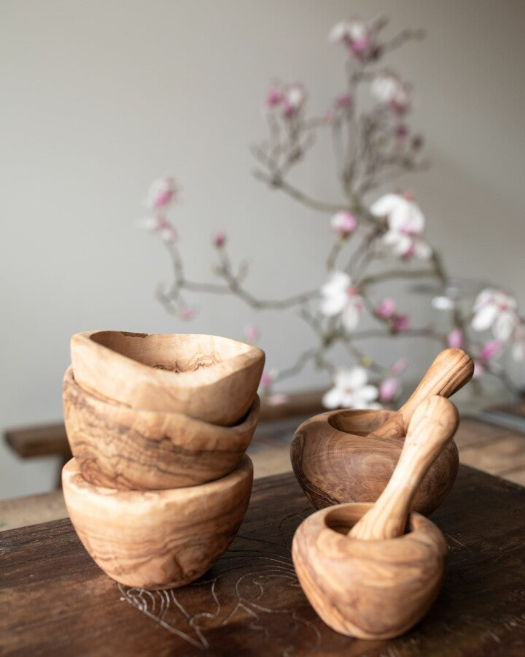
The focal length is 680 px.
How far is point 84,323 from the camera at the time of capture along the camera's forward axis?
1.43m

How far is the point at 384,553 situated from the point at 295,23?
4.72 feet

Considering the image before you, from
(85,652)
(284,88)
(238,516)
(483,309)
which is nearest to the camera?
(85,652)

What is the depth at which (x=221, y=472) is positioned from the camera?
0.51 metres

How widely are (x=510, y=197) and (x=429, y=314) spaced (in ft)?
2.35

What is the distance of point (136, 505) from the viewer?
48 centimetres

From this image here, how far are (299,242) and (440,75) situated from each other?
2.14 ft

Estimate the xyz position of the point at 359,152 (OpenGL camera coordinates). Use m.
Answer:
(0.25, 0.44, -1.72)

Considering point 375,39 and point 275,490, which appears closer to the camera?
point 275,490

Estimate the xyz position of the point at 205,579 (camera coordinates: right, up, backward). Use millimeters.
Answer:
(-46, -203, -548)

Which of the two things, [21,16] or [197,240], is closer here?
[21,16]

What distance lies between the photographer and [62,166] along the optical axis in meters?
1.34

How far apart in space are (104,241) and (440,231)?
3.24 ft

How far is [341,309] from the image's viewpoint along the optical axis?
1295 millimetres

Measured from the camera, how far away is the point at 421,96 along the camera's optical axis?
1844mm

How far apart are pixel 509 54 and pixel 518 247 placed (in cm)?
58

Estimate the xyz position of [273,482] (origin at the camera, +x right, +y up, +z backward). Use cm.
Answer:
(1, -17, -77)

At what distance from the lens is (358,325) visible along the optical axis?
72.2 inches

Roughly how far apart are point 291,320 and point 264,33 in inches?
26.6

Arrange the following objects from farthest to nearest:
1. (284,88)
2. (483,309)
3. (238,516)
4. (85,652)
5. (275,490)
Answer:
1. (284,88)
2. (483,309)
3. (275,490)
4. (238,516)
5. (85,652)

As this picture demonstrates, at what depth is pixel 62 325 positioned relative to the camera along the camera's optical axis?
1.40 meters

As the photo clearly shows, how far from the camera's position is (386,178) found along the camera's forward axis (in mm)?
1803

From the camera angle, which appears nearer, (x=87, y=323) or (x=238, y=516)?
(x=238, y=516)
